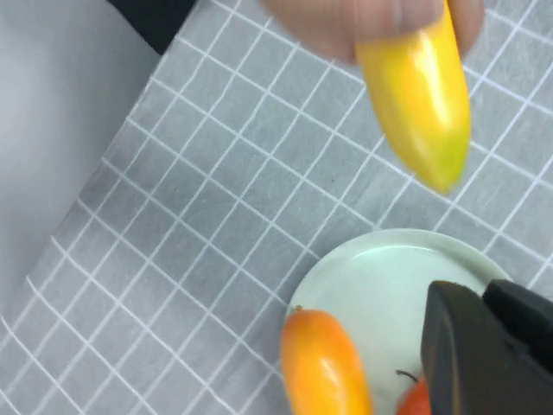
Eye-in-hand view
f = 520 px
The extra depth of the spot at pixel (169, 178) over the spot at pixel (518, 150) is 0.116 m.
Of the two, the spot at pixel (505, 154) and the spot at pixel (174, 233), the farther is the spot at pixel (174, 233).
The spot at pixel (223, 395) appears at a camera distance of 0.469 m.
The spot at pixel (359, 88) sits 0.478 m from the camera.
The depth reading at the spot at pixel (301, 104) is 0.495 m.
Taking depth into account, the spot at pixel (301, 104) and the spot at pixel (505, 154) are 0.184 m apart.
